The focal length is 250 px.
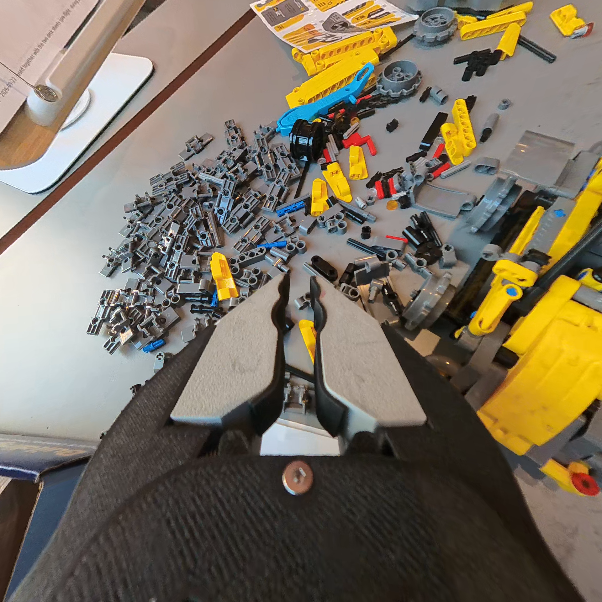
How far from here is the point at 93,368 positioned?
197 mm

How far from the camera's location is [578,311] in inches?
4.24

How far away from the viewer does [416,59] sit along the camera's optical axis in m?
0.250

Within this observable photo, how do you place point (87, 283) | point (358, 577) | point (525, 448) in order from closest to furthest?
point (358, 577), point (525, 448), point (87, 283)

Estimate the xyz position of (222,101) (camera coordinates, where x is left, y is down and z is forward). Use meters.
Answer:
(0.087, -0.221, 0.280)

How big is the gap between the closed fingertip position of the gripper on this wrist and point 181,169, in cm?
18.5

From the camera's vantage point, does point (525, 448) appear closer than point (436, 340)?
Yes

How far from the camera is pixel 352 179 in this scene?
0.214 meters

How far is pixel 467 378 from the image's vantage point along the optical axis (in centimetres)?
12.3

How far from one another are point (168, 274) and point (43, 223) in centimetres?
17.8

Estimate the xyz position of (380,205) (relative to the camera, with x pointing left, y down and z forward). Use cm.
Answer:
(-6.4, -7.6, 20.2)

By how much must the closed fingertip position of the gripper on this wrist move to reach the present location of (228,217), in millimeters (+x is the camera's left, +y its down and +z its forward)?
(62, -57, 67)

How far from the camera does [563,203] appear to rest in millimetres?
122

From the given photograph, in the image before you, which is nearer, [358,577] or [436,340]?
[358,577]

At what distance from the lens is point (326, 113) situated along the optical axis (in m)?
0.243

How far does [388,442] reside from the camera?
60mm

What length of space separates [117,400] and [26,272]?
173 mm

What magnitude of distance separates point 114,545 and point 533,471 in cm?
18.5

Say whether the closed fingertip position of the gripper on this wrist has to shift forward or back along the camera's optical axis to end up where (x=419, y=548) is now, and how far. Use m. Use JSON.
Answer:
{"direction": "back", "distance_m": 0.111}

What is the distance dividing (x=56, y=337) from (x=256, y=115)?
0.279 meters

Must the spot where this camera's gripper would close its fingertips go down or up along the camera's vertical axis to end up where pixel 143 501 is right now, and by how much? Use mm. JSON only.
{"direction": "down", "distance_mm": 52}

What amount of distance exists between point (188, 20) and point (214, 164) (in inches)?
11.56

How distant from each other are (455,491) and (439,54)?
35.7 centimetres

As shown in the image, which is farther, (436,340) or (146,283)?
(146,283)

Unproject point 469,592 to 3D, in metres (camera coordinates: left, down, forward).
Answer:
(-0.025, 0.043, 0.037)

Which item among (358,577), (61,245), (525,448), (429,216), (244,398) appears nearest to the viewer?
(358,577)

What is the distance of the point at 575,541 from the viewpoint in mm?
122
